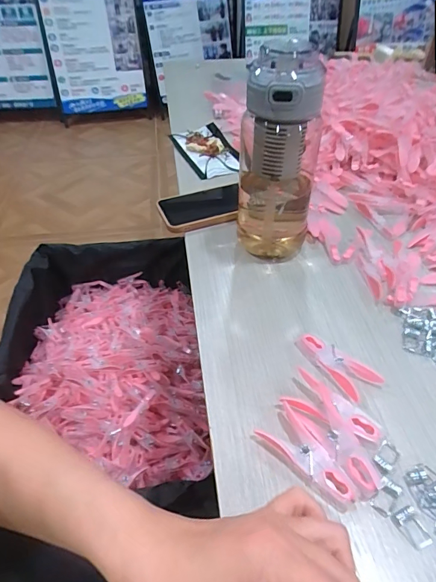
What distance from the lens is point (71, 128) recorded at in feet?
8.200

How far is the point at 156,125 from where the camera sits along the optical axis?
2.543 meters

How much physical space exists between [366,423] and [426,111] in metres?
0.508

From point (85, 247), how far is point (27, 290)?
7.47 inches

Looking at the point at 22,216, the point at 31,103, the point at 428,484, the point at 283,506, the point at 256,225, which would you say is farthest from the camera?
the point at 31,103

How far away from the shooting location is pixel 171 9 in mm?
2013

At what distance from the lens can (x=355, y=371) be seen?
0.336 m

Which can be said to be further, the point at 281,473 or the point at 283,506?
the point at 281,473

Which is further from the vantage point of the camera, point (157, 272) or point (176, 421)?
point (157, 272)

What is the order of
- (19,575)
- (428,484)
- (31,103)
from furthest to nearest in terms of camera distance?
(31,103), (19,575), (428,484)

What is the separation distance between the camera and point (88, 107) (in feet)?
8.020

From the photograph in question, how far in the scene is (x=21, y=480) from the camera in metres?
0.261

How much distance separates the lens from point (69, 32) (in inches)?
89.99

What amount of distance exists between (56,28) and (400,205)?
2503 millimetres

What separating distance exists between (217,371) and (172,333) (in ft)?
1.858

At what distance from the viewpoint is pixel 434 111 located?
58.3 cm

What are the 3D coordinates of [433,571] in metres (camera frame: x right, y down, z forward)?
(0.132, 0.171, 0.240)

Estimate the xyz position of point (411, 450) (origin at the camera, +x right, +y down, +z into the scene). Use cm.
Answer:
(14.5, 12.0, 29.5)

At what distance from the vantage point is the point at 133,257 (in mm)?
1067

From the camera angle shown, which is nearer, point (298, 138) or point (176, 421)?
point (298, 138)

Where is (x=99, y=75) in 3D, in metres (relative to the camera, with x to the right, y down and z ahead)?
(-0.733, -1.326, 2.422)

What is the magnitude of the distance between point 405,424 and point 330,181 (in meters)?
0.353

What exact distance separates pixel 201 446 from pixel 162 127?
2.325 metres
